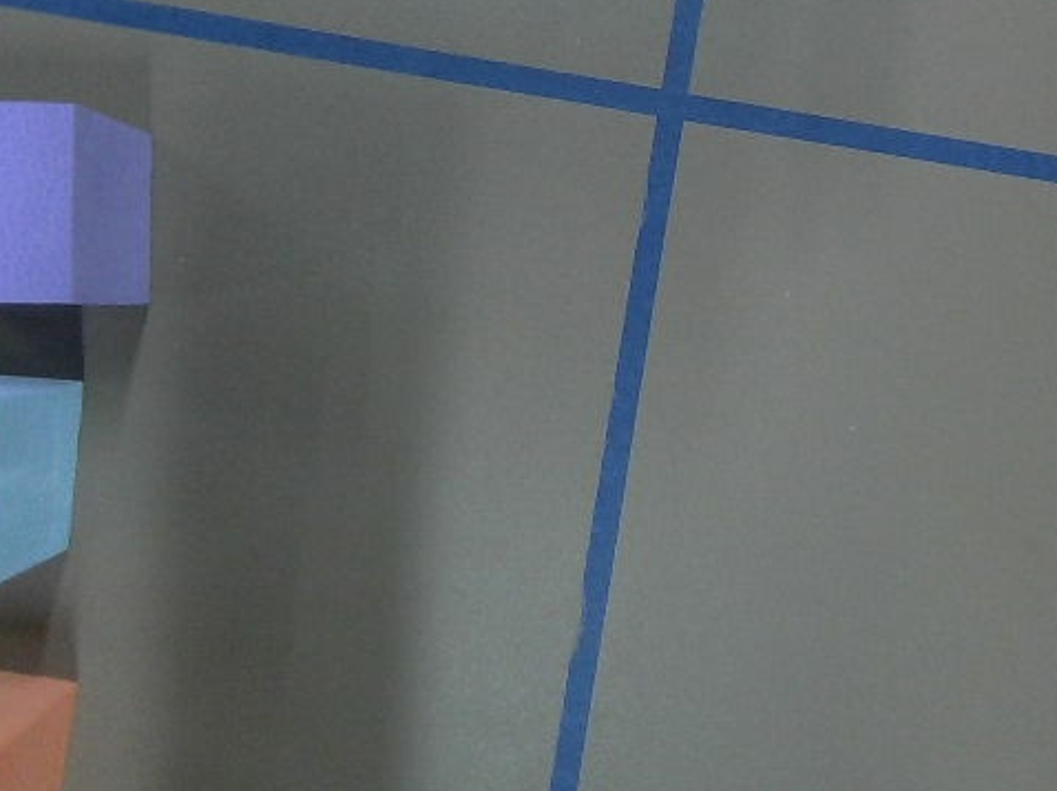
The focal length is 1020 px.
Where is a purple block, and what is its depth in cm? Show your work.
Position in the image: (16, 195)
Opposite edges: (28, 102), (28, 303)
Apparent size = 303 - 102 = 201 px
Physical size: about 6.1 cm
Depth = focal length * physical size / apparent size = 1020 * 6.1 / 201 = 31.0 cm
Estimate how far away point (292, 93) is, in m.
0.37
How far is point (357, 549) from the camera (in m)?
0.38
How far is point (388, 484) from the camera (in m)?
0.38
